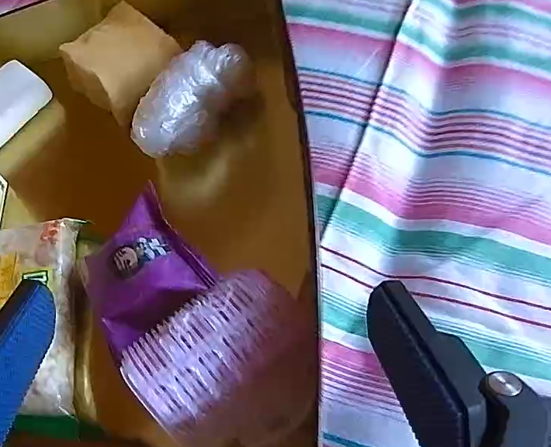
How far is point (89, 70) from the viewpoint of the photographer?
0.821ft

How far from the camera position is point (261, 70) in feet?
0.900

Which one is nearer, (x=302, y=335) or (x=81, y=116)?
(x=302, y=335)

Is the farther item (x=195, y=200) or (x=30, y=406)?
(x=195, y=200)

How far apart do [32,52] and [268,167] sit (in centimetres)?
20.7

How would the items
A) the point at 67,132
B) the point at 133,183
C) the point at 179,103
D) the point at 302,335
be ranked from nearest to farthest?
the point at 302,335 → the point at 179,103 → the point at 133,183 → the point at 67,132

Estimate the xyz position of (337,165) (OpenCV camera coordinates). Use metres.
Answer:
(0.031, -0.028, 0.235)

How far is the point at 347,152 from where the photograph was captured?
238 millimetres

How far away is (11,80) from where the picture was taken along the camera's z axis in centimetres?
28.2

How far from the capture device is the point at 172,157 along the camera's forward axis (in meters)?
0.252

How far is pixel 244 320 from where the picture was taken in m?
0.164

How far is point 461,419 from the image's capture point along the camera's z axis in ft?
0.250

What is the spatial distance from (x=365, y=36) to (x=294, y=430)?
227mm

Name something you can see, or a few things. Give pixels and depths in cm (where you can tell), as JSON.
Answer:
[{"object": "pink roll", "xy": [221, 356], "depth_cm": 15.9}, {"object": "gold tray", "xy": [299, 155]}, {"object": "purple packet", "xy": [146, 269], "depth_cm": 17.7}, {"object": "yellow block", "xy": [115, 64], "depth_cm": 25.1}]

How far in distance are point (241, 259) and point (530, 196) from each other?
14.5 centimetres

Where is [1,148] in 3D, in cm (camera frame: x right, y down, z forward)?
(-18.2, -4.6, 27.7)

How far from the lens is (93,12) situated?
0.282m

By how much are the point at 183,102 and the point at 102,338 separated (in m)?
0.121
